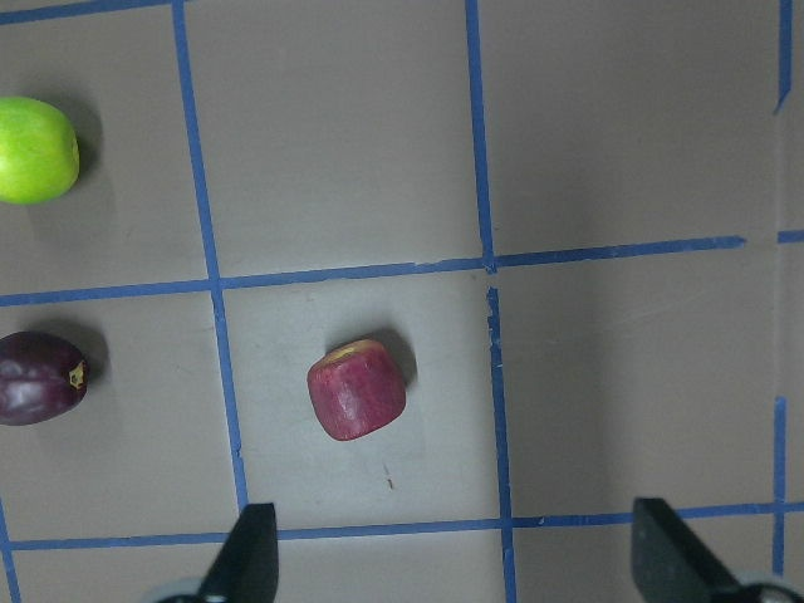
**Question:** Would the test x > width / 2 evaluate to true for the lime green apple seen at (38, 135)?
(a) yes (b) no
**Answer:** b

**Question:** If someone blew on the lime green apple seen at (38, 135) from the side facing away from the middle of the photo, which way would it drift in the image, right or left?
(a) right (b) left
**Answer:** a

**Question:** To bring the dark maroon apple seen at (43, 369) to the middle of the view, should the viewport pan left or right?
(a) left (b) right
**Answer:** a

